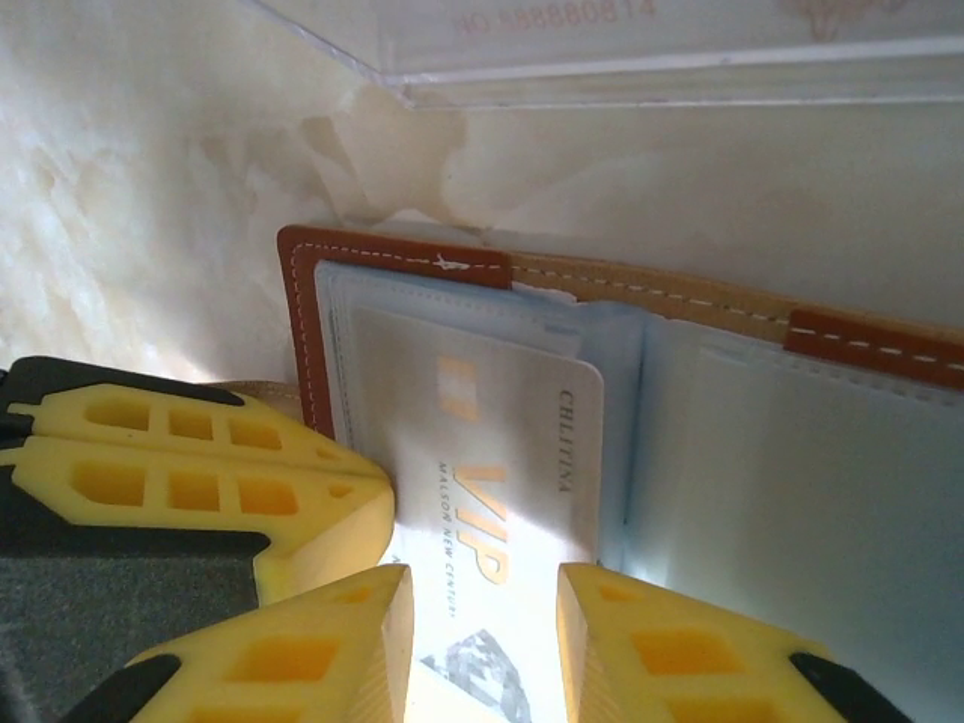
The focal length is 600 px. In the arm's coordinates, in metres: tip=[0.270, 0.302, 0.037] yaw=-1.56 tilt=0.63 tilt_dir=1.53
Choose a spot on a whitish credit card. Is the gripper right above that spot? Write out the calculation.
Whitish credit card: pixel (503, 437)
Spot straight below the gripper: (525, 550)
Error right in the picture ≈ -0.005 m
Error up in the picture ≈ 0.021 m
Picture right, in the arm's axes = (cos(yaw), sin(yaw)) = (cos(-1.56), sin(-1.56)) = (0.011, -1.000)
Picture up, in the arm's axes = (-sin(yaw), cos(yaw)) = (1.000, 0.011)
Move = error right · picture right + error up · picture up = -0.005 · (0.011, -1.000) + 0.021 · (1.000, 0.011) = (0.021, 0.005) m
Target = tip + move = (0.270, 0.302) + (0.021, 0.005) = (0.291, 0.307) m
Distance to move = √(0.021² + 0.005²) = 0.022 m
Lined up (within 0.02 m)? 0.022 ≥ 0.02, so no
